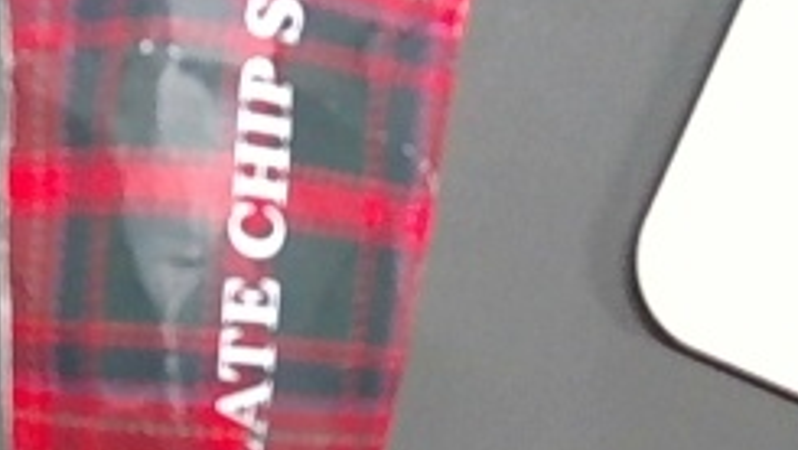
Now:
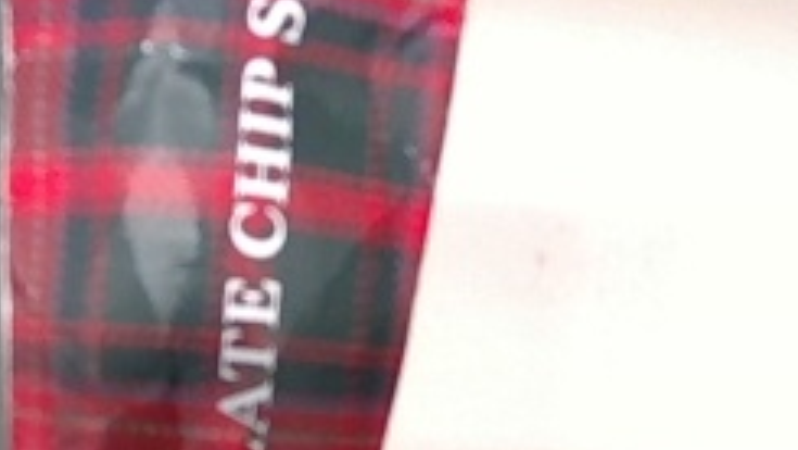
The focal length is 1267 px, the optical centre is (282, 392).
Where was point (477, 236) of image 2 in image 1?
out of view
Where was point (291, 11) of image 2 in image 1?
moved
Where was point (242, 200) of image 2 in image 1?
moved
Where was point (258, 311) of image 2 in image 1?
moved
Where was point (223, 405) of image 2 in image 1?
moved
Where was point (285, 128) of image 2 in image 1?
moved
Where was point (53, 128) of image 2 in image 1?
moved
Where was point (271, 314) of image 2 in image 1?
moved
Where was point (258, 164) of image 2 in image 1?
moved
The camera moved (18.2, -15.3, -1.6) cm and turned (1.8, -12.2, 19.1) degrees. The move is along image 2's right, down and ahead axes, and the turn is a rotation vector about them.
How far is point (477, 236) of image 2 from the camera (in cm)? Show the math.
In image 1: out of view, so can't triangulate
Estimated depth: about 42.8 cm
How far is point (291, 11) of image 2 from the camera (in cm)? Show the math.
In image 1: it moved, so can't triangulate
Estimated depth: about 7.8 cm
